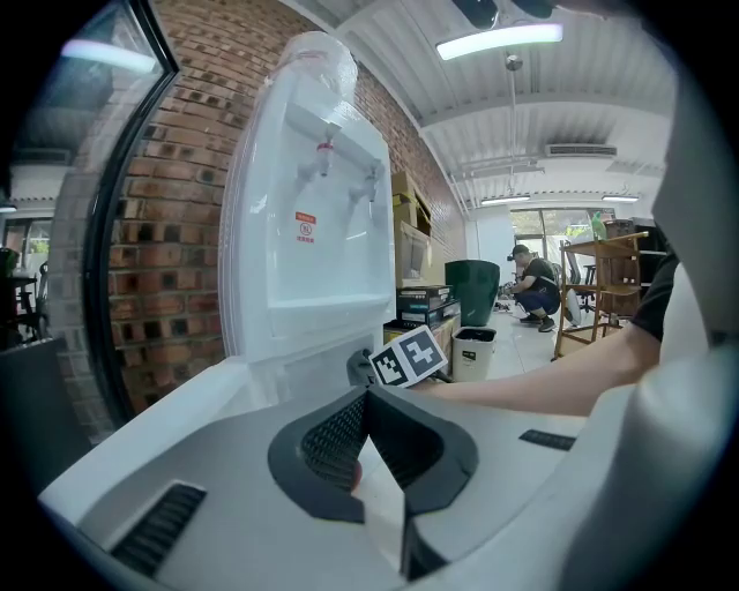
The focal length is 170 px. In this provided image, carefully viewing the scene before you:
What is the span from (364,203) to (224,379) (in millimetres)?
361

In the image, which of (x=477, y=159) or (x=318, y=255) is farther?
(x=477, y=159)

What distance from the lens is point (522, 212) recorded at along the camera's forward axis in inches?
142.58

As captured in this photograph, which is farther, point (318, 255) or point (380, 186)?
point (380, 186)

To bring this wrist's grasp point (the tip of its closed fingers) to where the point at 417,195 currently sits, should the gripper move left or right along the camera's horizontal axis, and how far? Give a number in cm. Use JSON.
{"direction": "right", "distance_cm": 18.9}

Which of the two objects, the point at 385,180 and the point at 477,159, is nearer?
the point at 385,180

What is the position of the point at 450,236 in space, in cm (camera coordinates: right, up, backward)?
(141.9, 100.7, -283.2)

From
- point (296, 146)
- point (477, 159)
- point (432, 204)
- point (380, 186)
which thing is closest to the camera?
point (296, 146)

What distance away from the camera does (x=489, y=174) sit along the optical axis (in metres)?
2.834

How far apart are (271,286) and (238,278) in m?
0.050

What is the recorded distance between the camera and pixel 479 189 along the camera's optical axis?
3717 mm

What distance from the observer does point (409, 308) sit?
610mm

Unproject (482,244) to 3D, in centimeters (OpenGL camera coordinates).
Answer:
(309.2, 135.6, -425.1)

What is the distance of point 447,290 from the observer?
2.537ft

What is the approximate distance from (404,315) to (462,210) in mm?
5059

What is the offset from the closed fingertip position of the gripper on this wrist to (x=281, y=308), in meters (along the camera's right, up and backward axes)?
(-0.106, 0.036, -0.068)

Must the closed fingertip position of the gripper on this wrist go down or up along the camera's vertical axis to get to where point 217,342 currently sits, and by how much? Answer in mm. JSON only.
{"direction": "down", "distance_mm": 89}

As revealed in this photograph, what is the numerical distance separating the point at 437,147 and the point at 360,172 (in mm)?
3447

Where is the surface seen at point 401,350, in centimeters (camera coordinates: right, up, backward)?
(4.3, -8.0, -23.2)

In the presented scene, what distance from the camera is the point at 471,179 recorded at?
3.135 m

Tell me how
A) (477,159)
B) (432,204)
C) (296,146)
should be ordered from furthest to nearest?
(477,159) > (432,204) > (296,146)

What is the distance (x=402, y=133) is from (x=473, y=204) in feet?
13.361

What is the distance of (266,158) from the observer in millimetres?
154

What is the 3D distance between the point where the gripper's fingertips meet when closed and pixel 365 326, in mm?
183

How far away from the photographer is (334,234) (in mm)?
280

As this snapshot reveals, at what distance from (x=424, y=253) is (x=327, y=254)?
20.69 inches

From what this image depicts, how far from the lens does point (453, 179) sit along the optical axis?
3204mm
